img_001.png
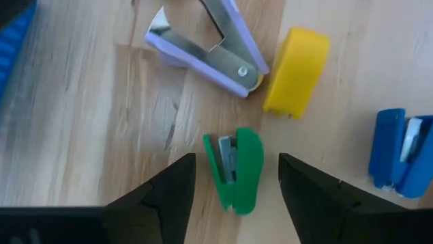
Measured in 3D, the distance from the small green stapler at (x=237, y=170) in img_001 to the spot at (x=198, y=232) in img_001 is 0.043 m.
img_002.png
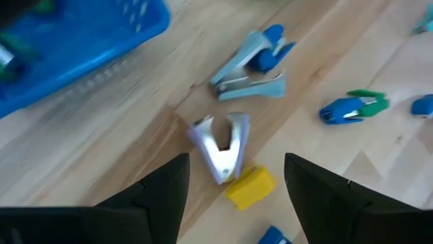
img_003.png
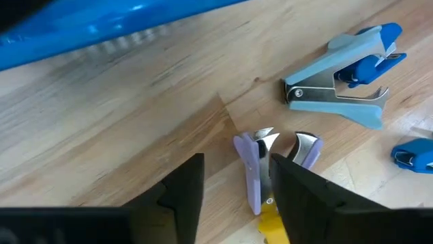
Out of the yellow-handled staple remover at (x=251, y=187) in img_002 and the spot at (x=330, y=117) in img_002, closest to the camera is the yellow-handled staple remover at (x=251, y=187) in img_002.
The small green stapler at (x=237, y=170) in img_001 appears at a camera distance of 0.098 m.
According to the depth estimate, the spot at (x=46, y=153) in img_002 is 0.142 m from the camera.
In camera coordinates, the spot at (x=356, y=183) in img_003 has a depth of 0.161 m.
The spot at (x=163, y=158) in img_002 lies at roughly 0.166 m from the camera.
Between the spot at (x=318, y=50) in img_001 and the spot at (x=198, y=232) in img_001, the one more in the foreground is the spot at (x=318, y=50) in img_001.
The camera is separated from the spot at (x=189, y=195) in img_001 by 0.089 m.
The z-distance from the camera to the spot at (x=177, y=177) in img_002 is 0.082 m.
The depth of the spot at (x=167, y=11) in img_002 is 0.109 m.
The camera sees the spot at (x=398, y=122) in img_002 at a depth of 0.248 m.
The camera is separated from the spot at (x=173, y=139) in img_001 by 0.115 m.
